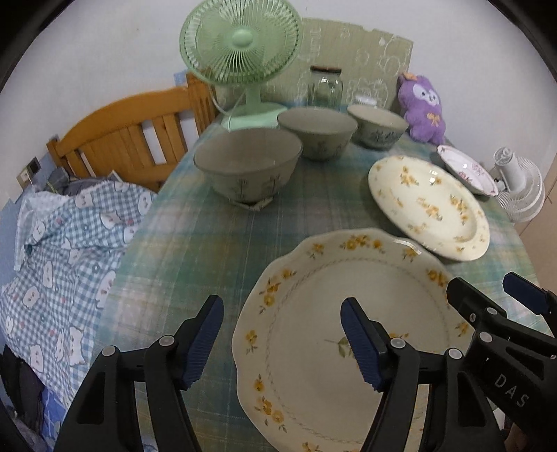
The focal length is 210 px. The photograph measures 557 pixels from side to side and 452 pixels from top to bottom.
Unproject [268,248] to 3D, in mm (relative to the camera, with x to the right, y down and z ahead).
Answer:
(-13, 6, 229)

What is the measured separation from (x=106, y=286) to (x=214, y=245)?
0.375 m

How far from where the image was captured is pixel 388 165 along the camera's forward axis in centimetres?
27.9

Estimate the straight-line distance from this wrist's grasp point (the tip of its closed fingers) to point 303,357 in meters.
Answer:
0.063

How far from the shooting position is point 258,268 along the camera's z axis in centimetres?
21.5

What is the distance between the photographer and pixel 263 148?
26.7 cm

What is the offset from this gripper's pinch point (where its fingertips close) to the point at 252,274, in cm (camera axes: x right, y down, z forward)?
(-2.8, -0.3, 8.0)

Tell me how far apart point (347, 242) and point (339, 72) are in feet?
1.349

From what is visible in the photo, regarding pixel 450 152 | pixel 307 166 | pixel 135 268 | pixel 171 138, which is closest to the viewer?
pixel 135 268

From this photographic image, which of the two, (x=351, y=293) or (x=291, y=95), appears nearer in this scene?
(x=351, y=293)

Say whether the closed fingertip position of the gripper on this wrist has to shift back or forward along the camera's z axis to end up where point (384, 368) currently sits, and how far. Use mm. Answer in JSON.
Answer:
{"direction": "back", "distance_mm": 72}

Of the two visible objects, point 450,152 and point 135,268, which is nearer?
point 135,268

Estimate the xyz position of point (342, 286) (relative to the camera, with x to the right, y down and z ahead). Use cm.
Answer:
(5.6, 4.0, 18.7)

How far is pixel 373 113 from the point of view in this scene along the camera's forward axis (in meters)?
0.364

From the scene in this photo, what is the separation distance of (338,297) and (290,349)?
0.207 feet

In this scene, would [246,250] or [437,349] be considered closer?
[437,349]

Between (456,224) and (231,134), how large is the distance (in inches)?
13.67

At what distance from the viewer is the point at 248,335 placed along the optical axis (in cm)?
14.5

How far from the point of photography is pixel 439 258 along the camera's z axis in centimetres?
21.4

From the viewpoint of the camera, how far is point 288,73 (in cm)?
45.2

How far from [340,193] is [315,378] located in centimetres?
22.9

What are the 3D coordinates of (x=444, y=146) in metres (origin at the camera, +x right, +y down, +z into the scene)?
(0.380, -0.225, 0.353)

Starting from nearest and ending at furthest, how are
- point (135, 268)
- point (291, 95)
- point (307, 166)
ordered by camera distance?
point (135, 268)
point (307, 166)
point (291, 95)

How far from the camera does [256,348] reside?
0.470 ft

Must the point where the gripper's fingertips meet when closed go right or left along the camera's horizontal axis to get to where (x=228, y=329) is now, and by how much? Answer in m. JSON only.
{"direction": "left", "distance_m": 0.046}

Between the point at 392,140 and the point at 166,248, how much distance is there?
1.328ft

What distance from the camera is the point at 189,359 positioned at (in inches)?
2.54
